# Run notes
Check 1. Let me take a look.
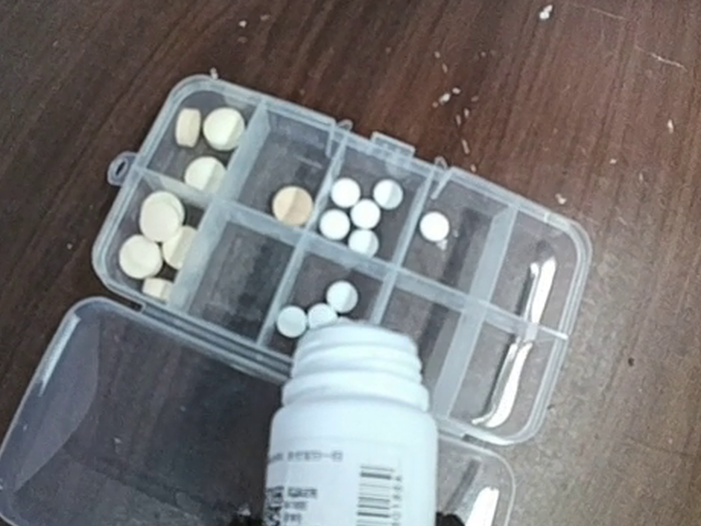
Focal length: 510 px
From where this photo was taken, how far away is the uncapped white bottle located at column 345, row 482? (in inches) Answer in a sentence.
I'd estimate 3.0 in.
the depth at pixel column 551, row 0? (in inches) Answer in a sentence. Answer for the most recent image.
Pixel column 551, row 0 sits about 6.8 in away.
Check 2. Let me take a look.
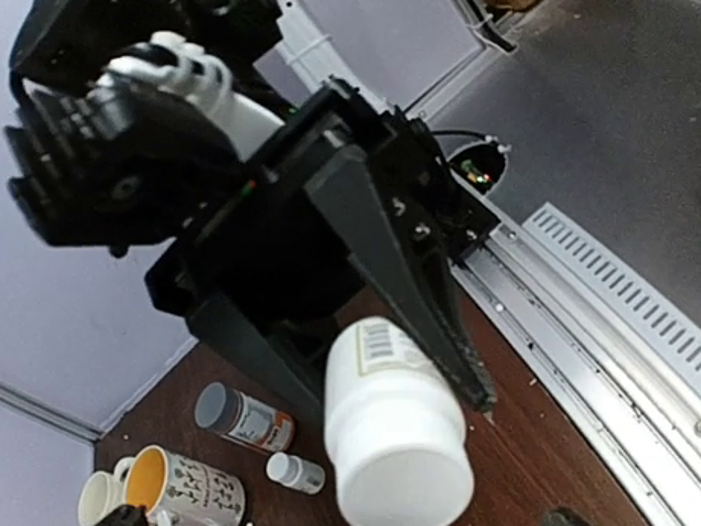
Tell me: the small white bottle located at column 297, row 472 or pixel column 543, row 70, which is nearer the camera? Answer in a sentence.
The small white bottle located at column 297, row 472 is closest.
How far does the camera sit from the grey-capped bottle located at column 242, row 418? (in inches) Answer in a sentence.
Its depth is about 19.8 in.
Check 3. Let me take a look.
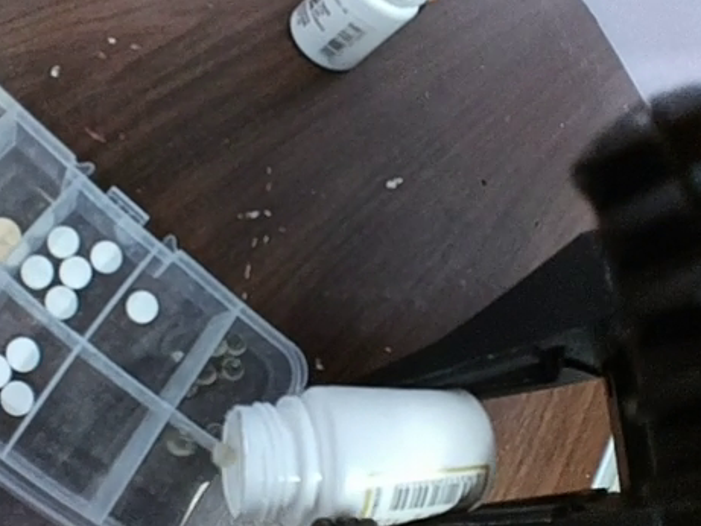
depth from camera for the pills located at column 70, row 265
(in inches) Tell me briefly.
Close to 4.6 in.
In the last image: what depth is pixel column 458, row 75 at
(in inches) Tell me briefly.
Roughly 9.4 in.
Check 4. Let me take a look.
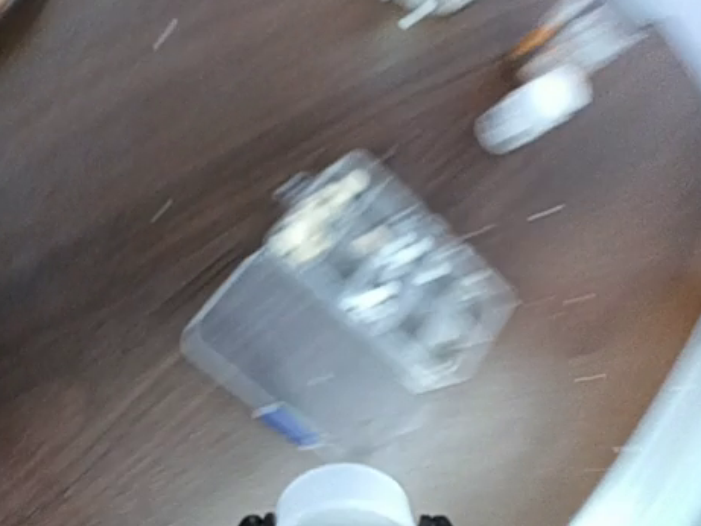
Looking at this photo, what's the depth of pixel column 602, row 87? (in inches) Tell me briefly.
Roughly 14.9 in.
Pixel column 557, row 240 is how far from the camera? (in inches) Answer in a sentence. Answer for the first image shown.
That's 6.0 in.
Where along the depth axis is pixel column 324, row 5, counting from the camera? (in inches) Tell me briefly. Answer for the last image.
11.9 in.
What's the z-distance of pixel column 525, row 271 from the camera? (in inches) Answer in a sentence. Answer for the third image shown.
I'd estimate 9.0 in.
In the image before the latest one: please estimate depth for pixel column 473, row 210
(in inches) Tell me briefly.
8.5 in, roughly.
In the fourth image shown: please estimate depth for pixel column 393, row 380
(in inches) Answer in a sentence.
That's 10.6 in.
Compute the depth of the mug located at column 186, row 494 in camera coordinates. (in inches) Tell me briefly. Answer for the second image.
Close to 18.8 in.
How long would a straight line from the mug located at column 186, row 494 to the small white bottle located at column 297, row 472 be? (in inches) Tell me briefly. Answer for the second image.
4.9 in or so.
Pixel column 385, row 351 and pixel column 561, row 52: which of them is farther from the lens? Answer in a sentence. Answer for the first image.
Pixel column 561, row 52, it's more distant.
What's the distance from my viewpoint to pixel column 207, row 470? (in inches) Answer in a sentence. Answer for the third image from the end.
It's roughly 20.7 in from the lens.
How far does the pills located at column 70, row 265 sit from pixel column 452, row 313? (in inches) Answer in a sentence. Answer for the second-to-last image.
That's roughly 5.3 in.
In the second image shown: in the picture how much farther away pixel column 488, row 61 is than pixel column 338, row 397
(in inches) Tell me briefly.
Roughly 23.6 in.
